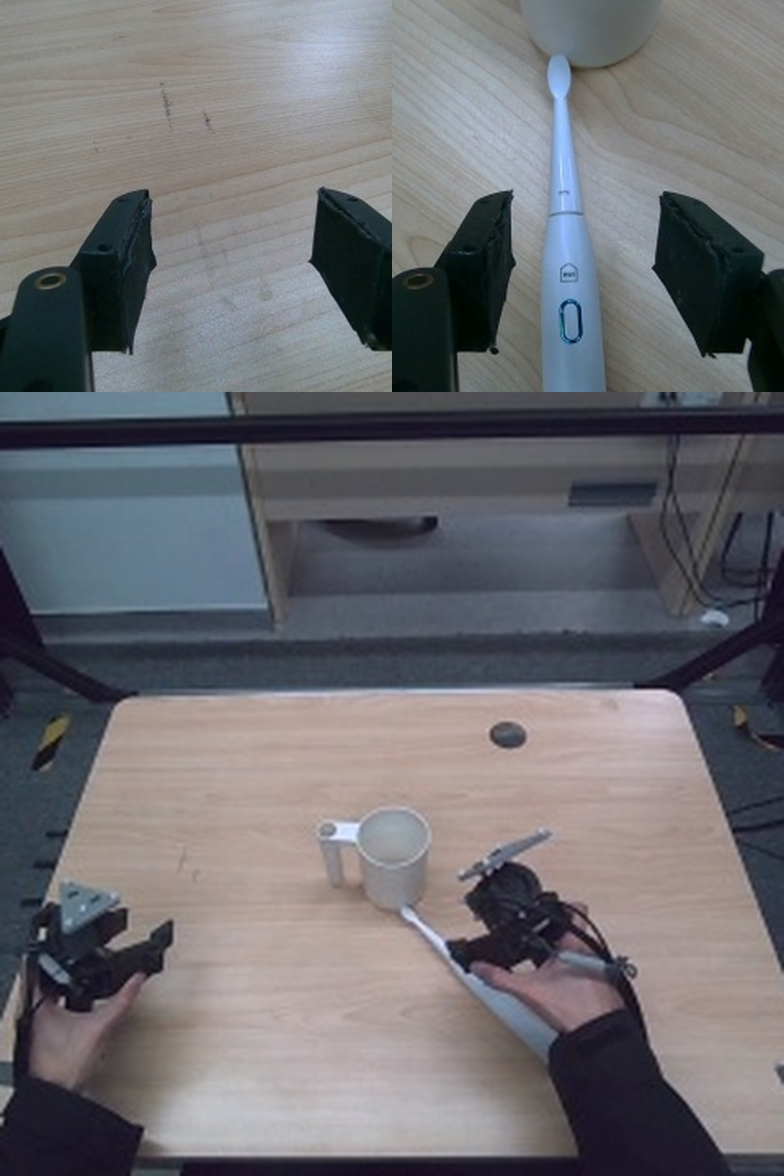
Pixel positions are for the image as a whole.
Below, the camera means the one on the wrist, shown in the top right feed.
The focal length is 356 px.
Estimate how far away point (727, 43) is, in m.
0.184
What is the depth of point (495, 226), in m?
0.084
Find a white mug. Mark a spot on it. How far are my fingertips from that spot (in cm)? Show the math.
Where the fingertips would meet: pixel (582, 216), depth: about 11.2 cm
White mug: pixel (593, 28), depth: about 15.5 cm
Forward = object depth - fingertip depth = 15.5 - 11.2 = 4.3 cm
Right of the fingertips: about 0.8 cm
Down from the fingertips: about -8.0 cm
Straight-line distance = sqrt(forward^2 + right^2 + down^2) = sqrt(4.3^2 + 0.8^2 + (-8.0)^2) = 9.1 cm
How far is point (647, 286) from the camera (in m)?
0.159
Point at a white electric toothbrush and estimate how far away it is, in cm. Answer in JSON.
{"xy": [565, 245], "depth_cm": 14.4}
